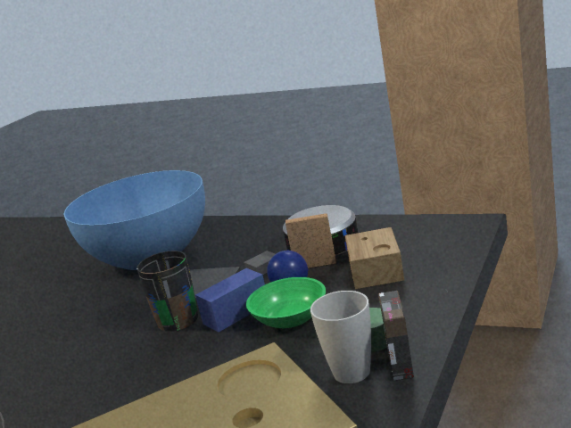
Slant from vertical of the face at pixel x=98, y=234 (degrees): 5
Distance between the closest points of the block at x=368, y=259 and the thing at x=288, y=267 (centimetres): 4
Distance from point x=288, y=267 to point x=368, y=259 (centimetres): 8
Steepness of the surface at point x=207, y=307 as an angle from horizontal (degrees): 89
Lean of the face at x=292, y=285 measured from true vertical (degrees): 27
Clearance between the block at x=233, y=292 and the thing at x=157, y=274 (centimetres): 1
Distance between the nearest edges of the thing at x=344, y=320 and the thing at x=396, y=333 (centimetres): 1
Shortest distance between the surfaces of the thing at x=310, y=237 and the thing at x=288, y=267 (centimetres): 2
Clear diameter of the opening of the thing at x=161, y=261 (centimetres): 5
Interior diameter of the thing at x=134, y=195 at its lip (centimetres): 17
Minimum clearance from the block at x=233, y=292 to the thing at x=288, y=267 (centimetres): 1
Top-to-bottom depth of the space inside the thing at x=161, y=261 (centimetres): 6
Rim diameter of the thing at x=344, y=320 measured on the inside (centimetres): 4
